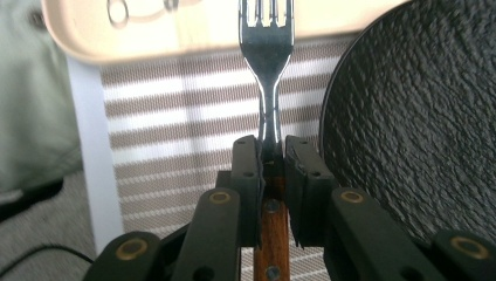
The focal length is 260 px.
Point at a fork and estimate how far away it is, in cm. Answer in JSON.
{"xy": [266, 41], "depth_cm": 10.8}
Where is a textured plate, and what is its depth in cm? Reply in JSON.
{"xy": [408, 120], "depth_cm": 18.9}
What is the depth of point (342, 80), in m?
0.173
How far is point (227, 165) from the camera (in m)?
0.186
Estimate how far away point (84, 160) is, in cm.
17.7
